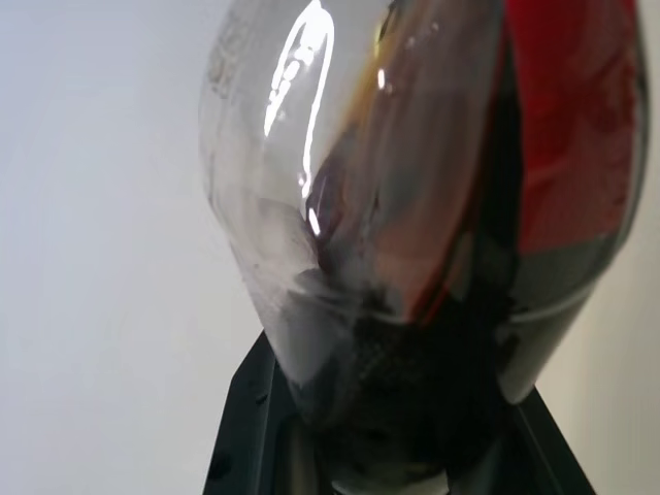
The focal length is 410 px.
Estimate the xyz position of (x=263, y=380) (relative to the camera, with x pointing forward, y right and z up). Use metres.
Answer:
(0.067, -0.011, -0.022)

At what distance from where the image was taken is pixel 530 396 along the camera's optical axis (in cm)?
7.0

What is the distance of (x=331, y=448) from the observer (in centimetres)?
6.3

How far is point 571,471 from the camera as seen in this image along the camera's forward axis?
64 millimetres

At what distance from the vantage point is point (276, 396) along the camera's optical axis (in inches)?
2.50

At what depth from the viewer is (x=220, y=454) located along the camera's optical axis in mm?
62

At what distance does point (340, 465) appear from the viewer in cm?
6.7

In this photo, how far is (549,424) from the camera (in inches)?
2.68

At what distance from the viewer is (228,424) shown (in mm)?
65

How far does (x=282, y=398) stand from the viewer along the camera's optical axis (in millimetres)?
63
